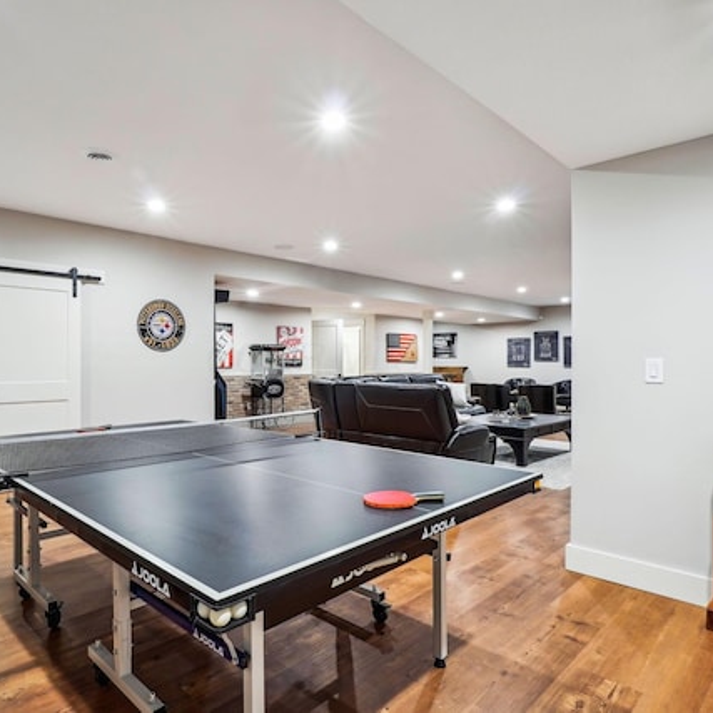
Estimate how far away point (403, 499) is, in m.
1.487
